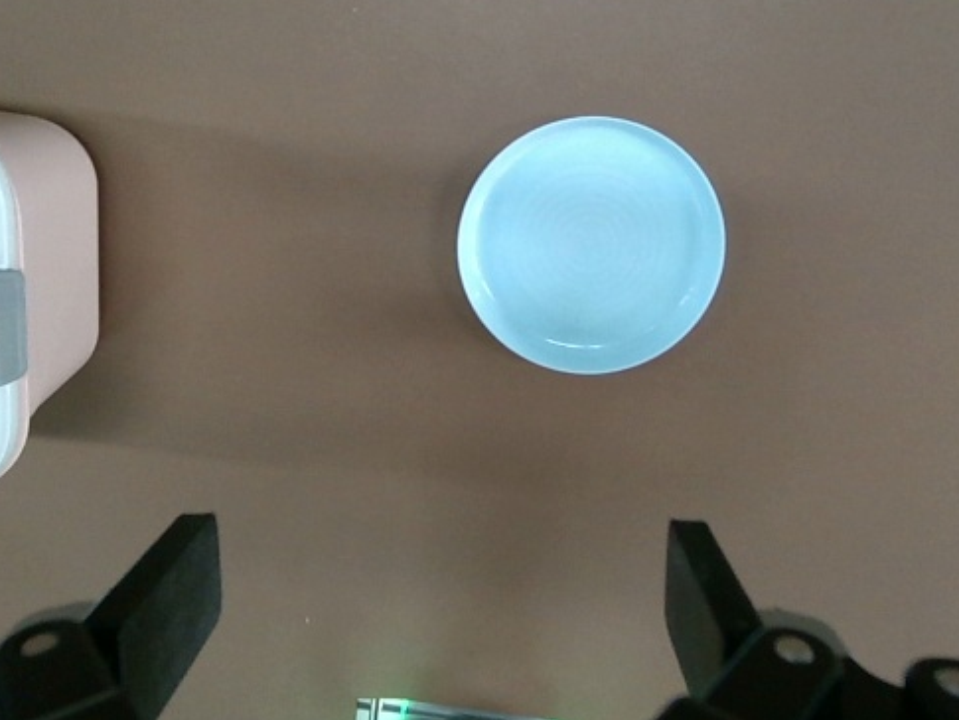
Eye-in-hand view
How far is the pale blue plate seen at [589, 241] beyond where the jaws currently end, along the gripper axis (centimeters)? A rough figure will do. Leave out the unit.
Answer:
38
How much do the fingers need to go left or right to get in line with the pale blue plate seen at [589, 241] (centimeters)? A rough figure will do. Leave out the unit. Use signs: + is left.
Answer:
-8
